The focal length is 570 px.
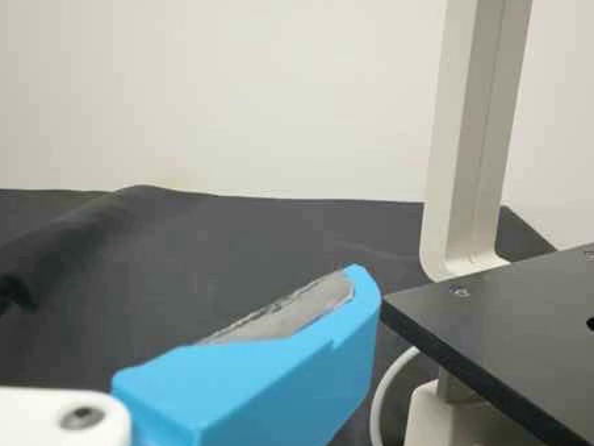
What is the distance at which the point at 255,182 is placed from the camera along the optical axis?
1130mm

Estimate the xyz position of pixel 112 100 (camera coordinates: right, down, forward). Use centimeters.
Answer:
(-36.0, -23.9, 111.1)

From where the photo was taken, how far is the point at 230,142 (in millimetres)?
1109

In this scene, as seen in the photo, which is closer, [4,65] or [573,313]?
[573,313]

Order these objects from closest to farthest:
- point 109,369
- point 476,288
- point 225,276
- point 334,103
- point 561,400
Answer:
1. point 561,400
2. point 476,288
3. point 109,369
4. point 225,276
5. point 334,103

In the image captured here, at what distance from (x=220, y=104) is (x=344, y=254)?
16.30 inches

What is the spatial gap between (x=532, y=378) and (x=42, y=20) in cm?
111.1

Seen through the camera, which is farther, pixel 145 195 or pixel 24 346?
pixel 145 195

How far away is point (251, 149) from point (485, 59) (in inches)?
32.34

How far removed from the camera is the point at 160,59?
1069mm

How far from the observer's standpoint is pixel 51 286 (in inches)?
27.64

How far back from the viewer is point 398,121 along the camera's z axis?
1.060 meters

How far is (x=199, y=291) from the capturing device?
73.1 centimetres

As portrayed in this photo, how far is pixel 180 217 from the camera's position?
0.991 meters

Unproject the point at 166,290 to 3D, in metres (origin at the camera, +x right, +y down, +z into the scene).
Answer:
(-0.167, 0.085, 0.732)

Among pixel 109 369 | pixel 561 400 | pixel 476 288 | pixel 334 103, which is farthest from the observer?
pixel 334 103

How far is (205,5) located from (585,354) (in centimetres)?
94.4

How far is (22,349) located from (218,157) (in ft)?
2.002

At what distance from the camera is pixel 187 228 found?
3.098 feet

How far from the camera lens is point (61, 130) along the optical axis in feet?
3.764

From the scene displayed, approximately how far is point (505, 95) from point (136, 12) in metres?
0.888

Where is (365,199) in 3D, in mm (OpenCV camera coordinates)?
(135, -46, 1114)
